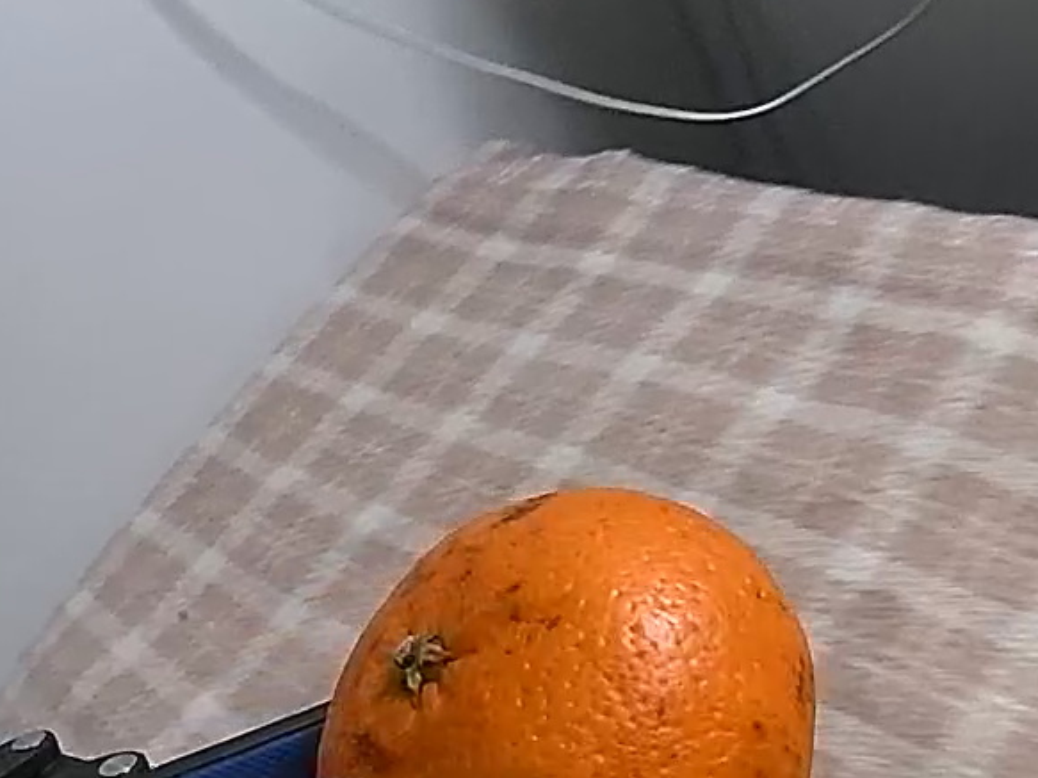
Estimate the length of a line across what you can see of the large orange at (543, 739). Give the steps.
Actual size ≈ 6.2 cm
Endpoints: (322, 750), (812, 727)
Apparent size = √((812 − 322)² + (750 − 727)²) = 491 px
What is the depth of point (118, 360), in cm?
38.3
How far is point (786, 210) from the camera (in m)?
0.343
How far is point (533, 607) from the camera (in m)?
0.127
